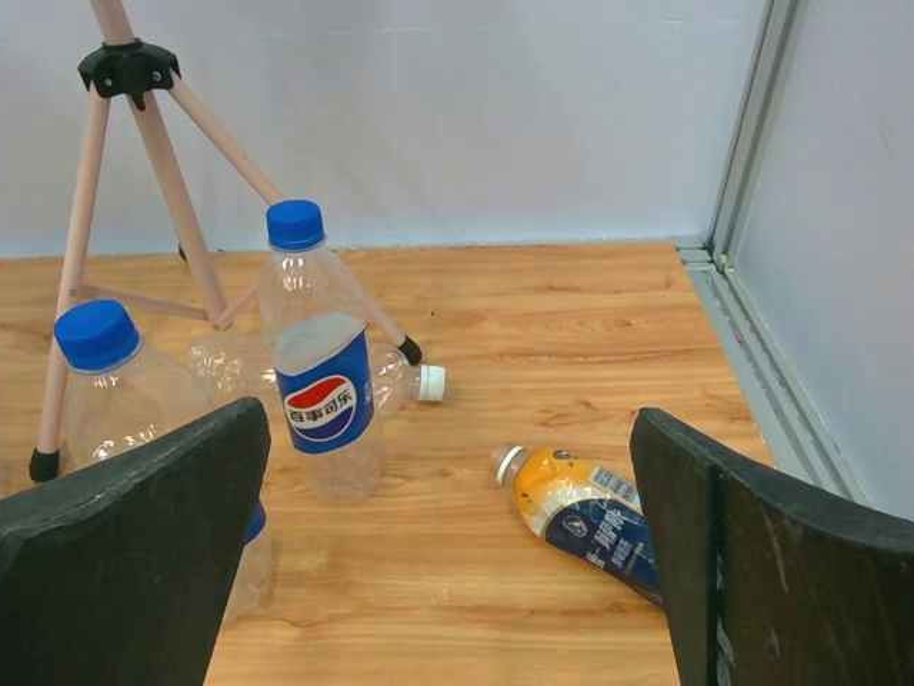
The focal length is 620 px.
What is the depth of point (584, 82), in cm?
64.9
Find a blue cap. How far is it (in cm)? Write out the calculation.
Pixel: (96, 332)
Edge pixels: (81, 305), (112, 368)
Apparent size = sqrt((112 - 81)^2 + (368 - 305)^2) = 70 px
Physical size: about 3.1 cm
Distance = focal length * physical size / apparent size = 620 * 3.1 / 70 = 27.5 cm
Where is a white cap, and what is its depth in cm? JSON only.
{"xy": [433, 375], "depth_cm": 52.2}
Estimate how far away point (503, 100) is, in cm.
66.0
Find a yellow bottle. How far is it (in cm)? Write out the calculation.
Pixel: (576, 499)
Edge pixels: (564, 550), (611, 470)
Apparent size = sqrt((611 - 564)^2 + (550 - 470)^2) = 93 px
Physical size: about 6.2 cm
Distance = focal length * physical size / apparent size = 620 * 6.2 / 93 = 41.3 cm
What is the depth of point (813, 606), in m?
0.068
